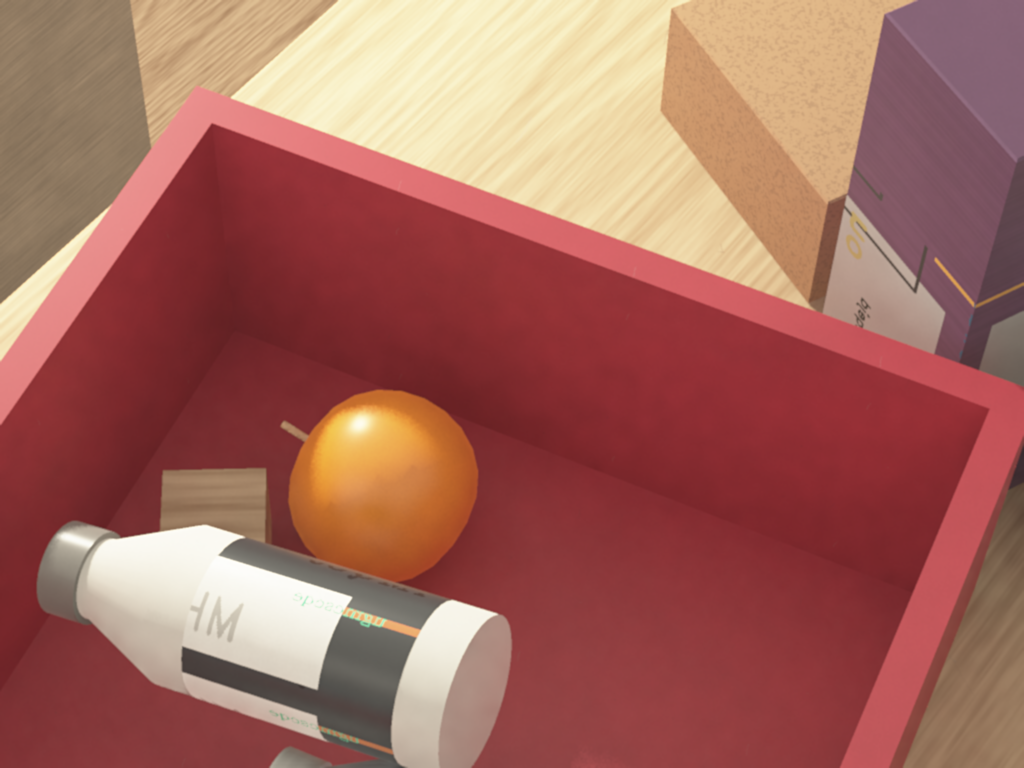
Checking: how far is the bottle at 289,638 from my camera right now (inches)? Depth: 28.8 inches.
Please compute the straight-line distance between the spot at 61,420 and the bottle at 289,638. Answer in inches. Estimated: 5.2 inches.
Estimate how far from the lens the spot at 429,397 is. Answer in inches. Close to 36.2 inches.
What distance is the spot at 1014,27 from the camera at (inches)? Depth: 29.8 inches.
What depth does the camera see the spot at 604,401 at (inches)? About 34.3 inches from the camera.
How far would I have to move to get from the spot at 893,681 to the spot at 962,739 in a straight line (inches)? They're about 5.3 inches apart.
